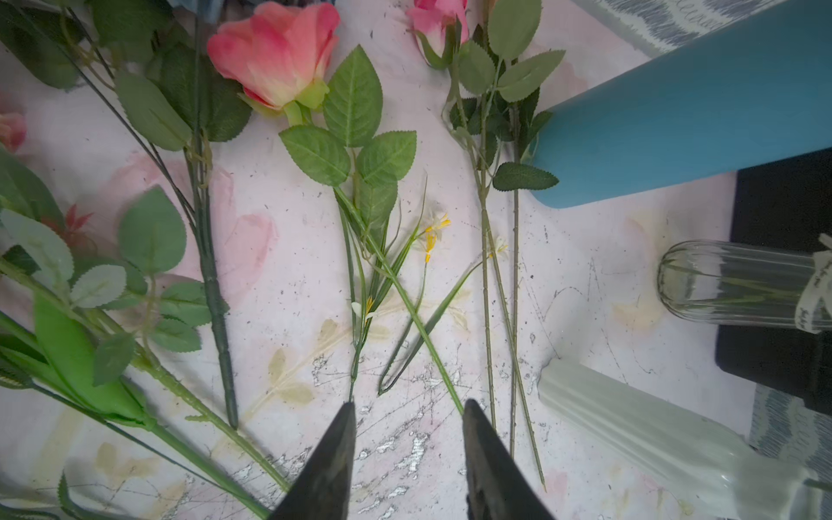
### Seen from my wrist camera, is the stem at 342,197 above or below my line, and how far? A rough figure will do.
2 centimeters up

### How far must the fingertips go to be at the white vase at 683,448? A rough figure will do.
around 24 centimeters

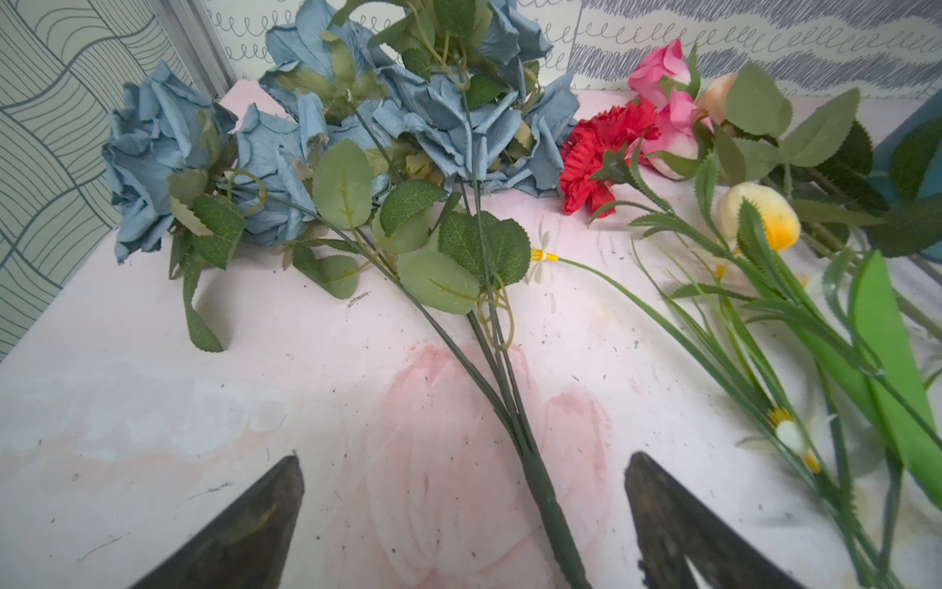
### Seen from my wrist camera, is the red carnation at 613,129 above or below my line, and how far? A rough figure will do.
8 centimeters up

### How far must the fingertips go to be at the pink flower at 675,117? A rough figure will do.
around 26 centimeters

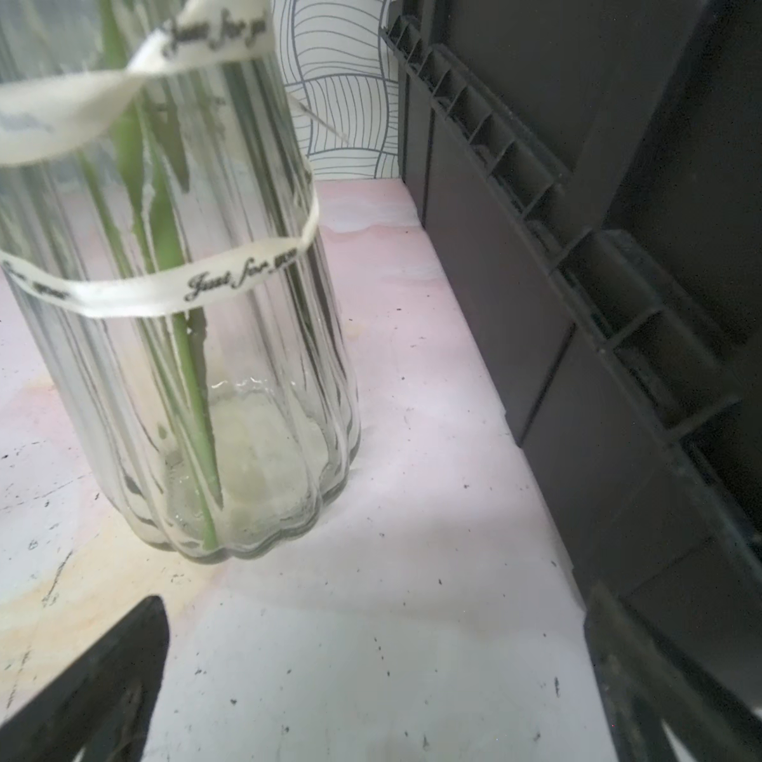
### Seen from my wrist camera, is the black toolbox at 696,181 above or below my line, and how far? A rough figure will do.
8 centimeters up

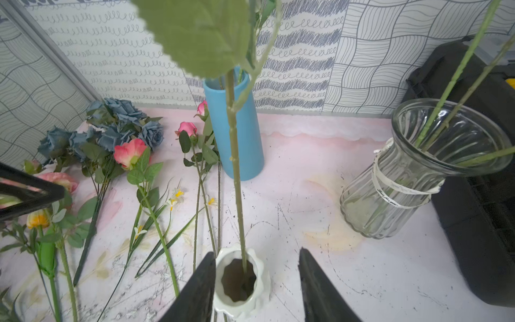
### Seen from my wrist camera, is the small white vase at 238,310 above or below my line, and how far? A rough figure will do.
8 centimeters down

